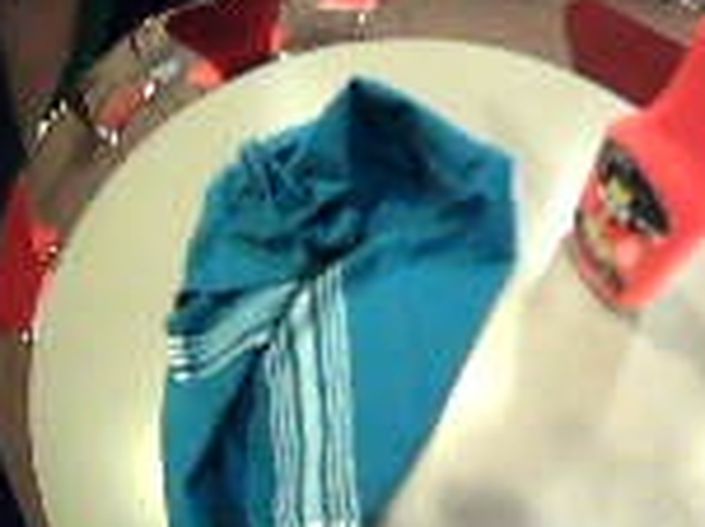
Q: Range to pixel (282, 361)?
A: Approximately 0.291 m.
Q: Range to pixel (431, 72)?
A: Approximately 0.460 m.
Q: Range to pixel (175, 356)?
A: Approximately 0.320 m.
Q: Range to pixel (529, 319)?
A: Approximately 0.255 m.
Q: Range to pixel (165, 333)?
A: Approximately 0.345 m.
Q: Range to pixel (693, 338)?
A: Approximately 0.198 m.
